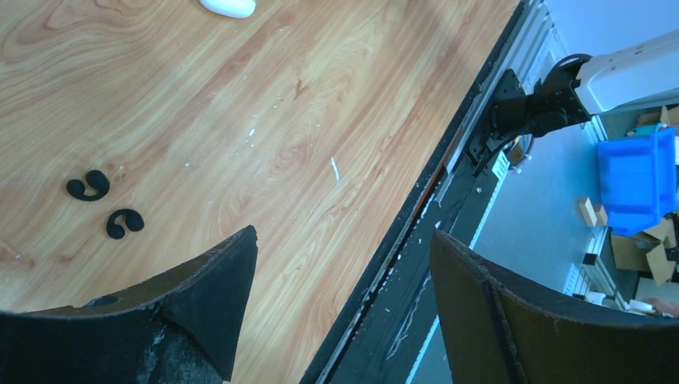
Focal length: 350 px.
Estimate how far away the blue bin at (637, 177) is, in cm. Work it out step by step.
Actual span ≈ 22.2 cm
Edge pixels: (635, 135), (640, 231)
Span in pixels = sqrt((640 - 635)^2 + (231 - 135)^2) = 96 px
Distance from the camera = focal length * actual span / span in pixels = 350 * 22.2 / 96 = 80.9 cm
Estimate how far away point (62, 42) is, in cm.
26.2
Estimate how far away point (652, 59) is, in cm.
38.9
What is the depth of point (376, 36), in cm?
44.0
